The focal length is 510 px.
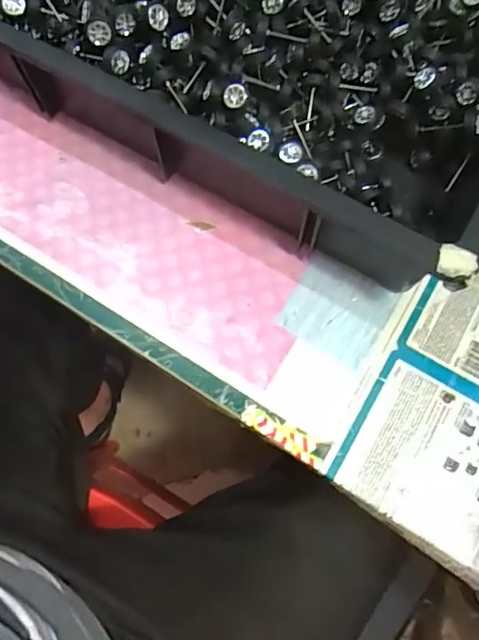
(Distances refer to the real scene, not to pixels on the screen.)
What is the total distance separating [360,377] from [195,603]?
8.29 inches

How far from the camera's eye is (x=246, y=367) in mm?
369

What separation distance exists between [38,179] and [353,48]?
0.916 ft

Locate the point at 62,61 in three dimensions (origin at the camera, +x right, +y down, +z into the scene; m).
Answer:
(-0.127, -0.185, 0.349)

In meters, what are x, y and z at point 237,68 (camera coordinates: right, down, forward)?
(-0.002, -0.196, 0.383)

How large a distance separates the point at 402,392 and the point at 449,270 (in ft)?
0.35

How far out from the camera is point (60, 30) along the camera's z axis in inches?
14.59

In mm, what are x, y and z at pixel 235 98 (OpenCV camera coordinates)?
(-3, -158, 353)

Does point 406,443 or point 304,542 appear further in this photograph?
point 304,542

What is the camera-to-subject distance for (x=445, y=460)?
354 millimetres

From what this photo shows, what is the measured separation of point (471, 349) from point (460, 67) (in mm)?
206

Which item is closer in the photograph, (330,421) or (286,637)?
(330,421)

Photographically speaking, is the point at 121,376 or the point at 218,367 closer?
the point at 218,367

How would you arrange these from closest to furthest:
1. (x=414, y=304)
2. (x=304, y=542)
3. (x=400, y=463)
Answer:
(x=400, y=463)
(x=414, y=304)
(x=304, y=542)

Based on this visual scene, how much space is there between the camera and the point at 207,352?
0.37 metres

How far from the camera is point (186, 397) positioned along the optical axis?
3.461ft

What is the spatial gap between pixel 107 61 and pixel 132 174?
0.10 meters

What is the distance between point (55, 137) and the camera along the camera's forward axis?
43.8 centimetres

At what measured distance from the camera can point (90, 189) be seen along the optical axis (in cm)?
41.6

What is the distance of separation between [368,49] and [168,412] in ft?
2.67

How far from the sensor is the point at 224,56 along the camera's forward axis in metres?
0.38

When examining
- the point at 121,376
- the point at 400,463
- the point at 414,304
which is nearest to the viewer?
the point at 400,463

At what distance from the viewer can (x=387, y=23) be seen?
0.39m
